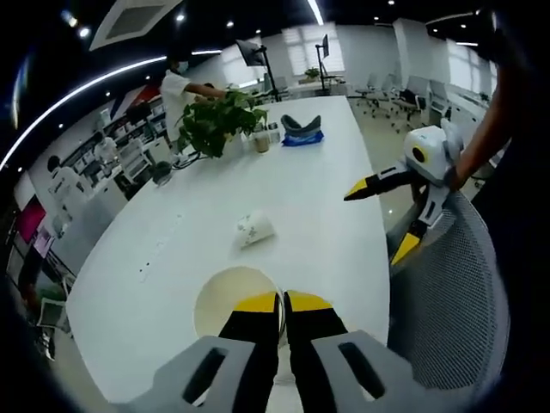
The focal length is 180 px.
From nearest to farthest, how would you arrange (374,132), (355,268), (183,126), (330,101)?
(355,268)
(183,126)
(330,101)
(374,132)

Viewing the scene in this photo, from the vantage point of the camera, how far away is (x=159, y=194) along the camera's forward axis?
29.27 inches

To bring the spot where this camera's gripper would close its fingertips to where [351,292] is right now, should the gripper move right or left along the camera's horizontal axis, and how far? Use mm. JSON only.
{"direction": "right", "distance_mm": 127}

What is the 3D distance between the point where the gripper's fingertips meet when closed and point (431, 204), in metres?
0.222

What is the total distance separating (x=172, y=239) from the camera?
0.477 meters

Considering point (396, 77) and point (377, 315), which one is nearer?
point (377, 315)

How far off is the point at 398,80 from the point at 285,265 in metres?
4.933

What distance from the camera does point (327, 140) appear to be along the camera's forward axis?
729mm

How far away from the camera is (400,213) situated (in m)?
1.269

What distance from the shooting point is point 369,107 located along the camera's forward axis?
3552mm

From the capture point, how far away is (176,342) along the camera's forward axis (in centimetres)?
24.4

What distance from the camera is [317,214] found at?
16.88 inches

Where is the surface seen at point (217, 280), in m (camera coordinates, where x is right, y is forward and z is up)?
(-0.047, 0.126, -0.057)

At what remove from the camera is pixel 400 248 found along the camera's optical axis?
0.613 feet

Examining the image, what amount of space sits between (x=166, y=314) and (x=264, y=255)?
27.3cm

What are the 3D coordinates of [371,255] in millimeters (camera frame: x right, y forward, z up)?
(181, 314, -95)

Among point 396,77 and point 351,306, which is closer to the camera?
point 351,306

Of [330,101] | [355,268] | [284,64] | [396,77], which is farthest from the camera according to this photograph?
[284,64]

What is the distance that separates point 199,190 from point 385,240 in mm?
632

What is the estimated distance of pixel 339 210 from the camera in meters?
0.422

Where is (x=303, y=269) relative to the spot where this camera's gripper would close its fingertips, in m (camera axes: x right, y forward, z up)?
(0.050, 0.206, -0.070)

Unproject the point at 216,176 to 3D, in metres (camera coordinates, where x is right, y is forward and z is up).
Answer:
(-0.252, 0.703, 0.120)

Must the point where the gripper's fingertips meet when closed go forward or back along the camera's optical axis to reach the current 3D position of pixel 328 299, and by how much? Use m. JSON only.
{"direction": "forward", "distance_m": 0.150}

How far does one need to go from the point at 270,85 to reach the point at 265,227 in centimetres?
219.1

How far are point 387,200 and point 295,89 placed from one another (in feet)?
9.183

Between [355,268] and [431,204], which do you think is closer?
[431,204]

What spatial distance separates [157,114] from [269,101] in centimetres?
419.6
